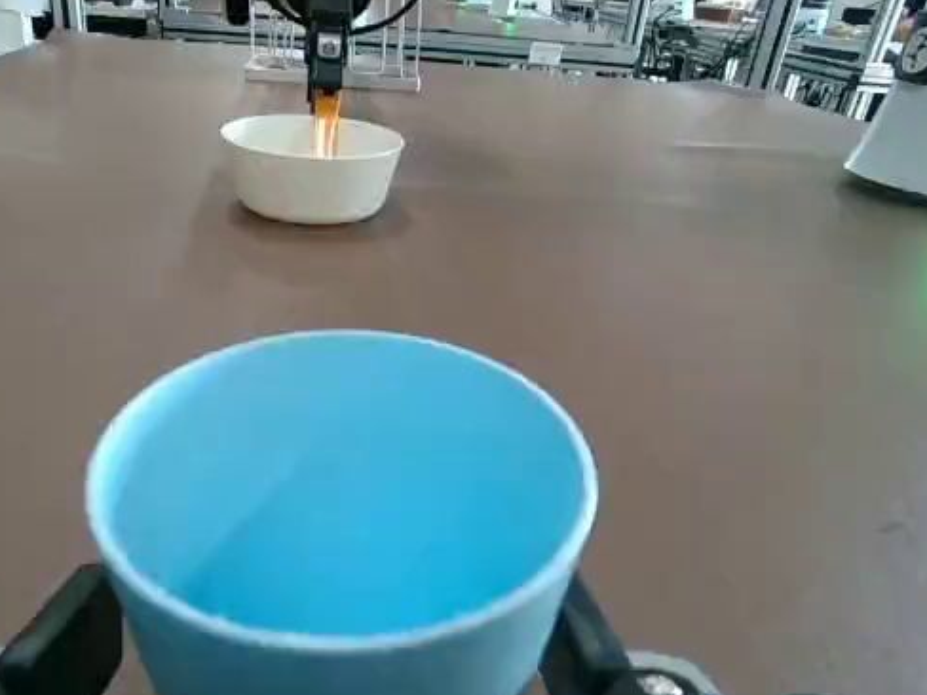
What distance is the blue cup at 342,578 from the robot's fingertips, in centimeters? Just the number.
0.2
